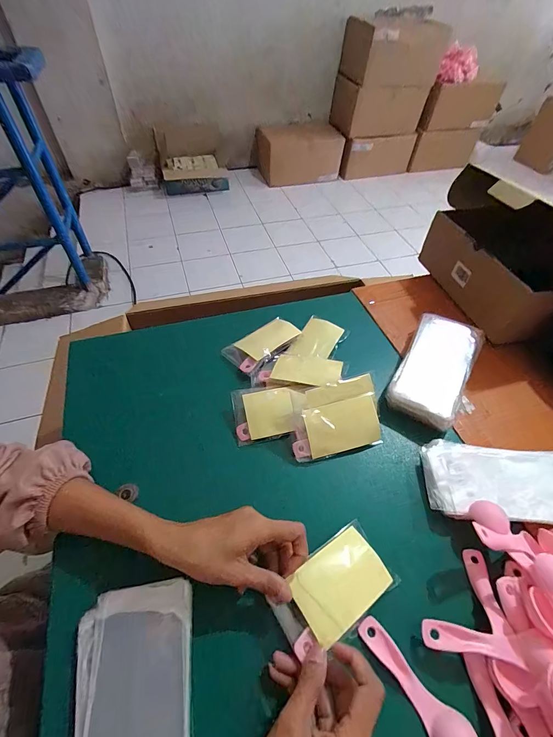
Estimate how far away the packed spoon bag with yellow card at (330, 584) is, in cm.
30.2
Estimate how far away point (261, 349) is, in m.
0.484
